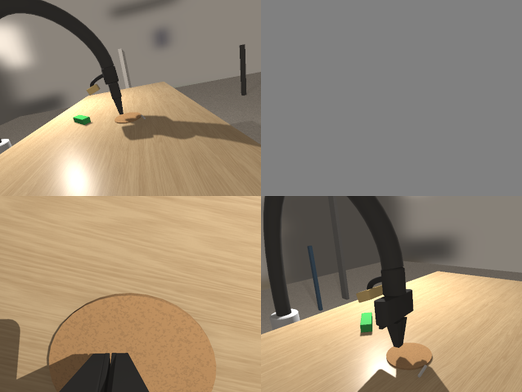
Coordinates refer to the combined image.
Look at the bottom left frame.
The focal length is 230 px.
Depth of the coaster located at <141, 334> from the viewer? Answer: It's about 5.3 inches away.
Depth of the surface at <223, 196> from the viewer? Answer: It's about 4.3 inches away.
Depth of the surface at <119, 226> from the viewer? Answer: It's about 4.6 inches away.
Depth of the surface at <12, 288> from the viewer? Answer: It's about 5.3 inches away.
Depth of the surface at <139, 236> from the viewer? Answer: It's about 4.7 inches away.
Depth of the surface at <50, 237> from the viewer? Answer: It's about 4.8 inches away.
